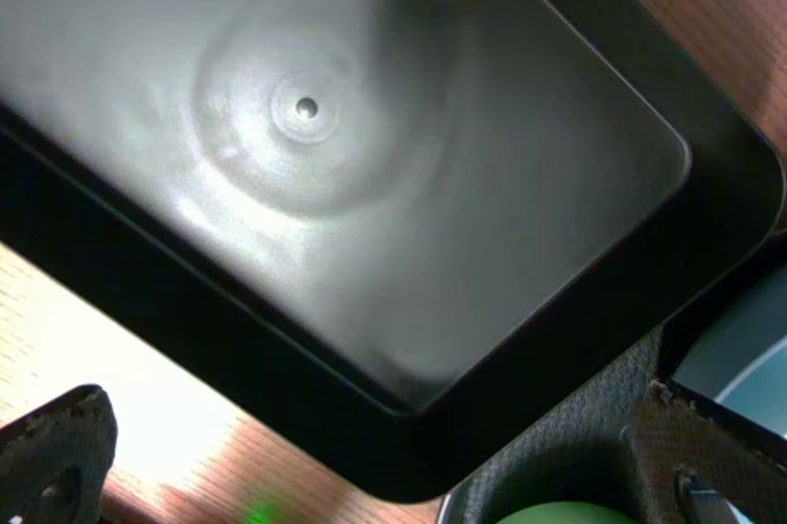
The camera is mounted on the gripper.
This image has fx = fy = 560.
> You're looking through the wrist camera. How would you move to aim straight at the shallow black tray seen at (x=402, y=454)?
Right: 1 centimetre; down: 12 centimetres.
